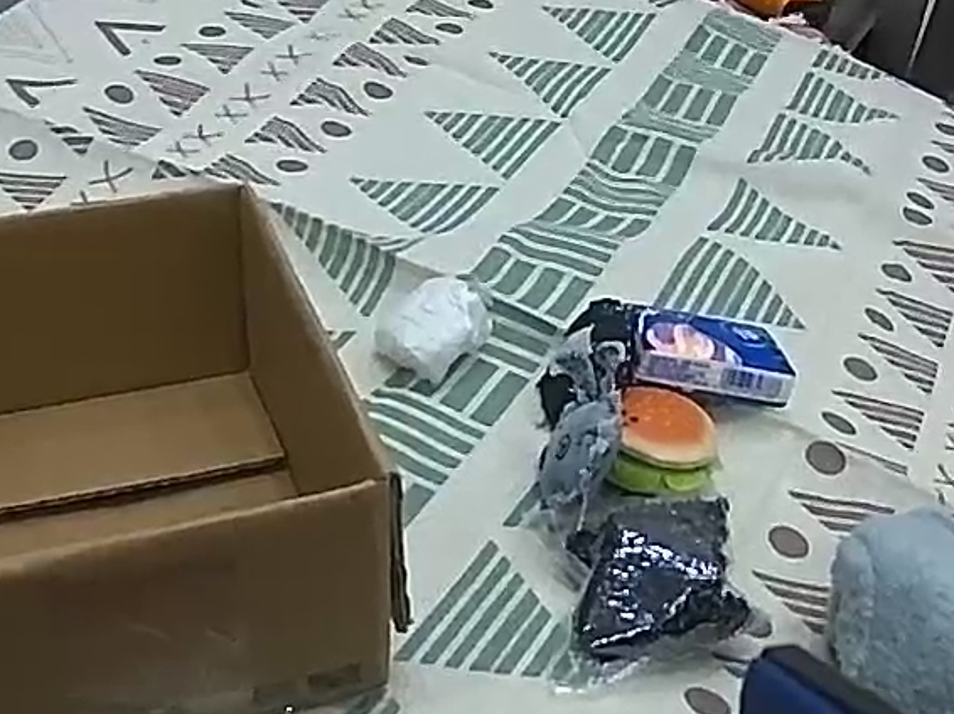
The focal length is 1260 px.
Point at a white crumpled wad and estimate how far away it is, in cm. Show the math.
Position in the image: (430, 325)
Edges: (384, 308), (482, 344)
Size in pixels = sqrt((482 - 384)^2 + (344 - 308)^2) = 104 px
Physical size: about 4.6 cm
Depth = focal length * physical size / size in pixels = 1260 * 4.6 / 104 = 55.7 cm
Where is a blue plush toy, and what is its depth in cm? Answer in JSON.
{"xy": [927, 620], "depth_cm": 38.3}
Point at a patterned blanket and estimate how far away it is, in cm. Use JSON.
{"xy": [691, 179], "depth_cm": 69.9}
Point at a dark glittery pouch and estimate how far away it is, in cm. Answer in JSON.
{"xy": [653, 578], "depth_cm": 44.5}
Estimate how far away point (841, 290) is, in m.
0.622
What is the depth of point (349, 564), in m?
0.374
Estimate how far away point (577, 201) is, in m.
0.678
